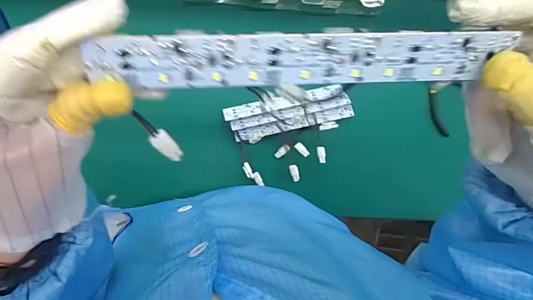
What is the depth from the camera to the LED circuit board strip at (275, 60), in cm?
15.7
